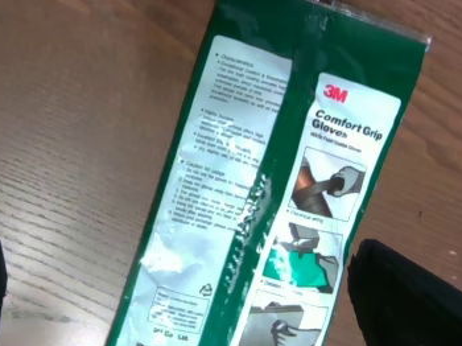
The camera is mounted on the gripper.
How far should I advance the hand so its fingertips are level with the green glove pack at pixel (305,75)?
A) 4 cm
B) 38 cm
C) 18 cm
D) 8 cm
C
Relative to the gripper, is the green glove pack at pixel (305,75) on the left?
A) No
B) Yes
A
